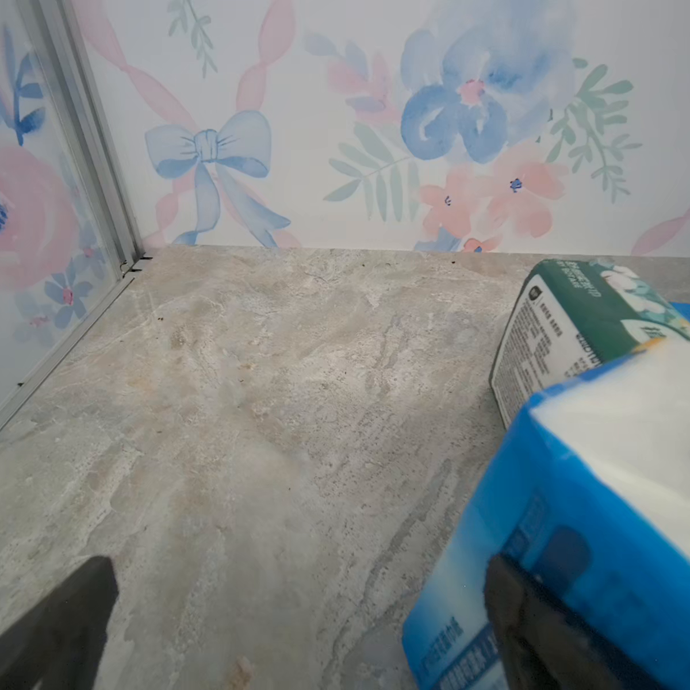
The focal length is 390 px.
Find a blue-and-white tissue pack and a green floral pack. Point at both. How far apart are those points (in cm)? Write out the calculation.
Blue-and-white tissue pack: pixel (667, 490), depth: about 6.5 cm
Green floral pack: pixel (587, 310), depth: about 17.5 cm
Gap in the image plane: about 7.9 cm
Depth gap = 17.5 - 6.5 = 11.0 cm
Total distance = sqrt(gap in the image plane^2 + depth gap^2) = sqrt(7.9^2 + 11.0^2) = 13.5 cm
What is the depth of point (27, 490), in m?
0.227
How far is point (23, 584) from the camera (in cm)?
18.9
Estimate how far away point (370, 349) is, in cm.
30.2
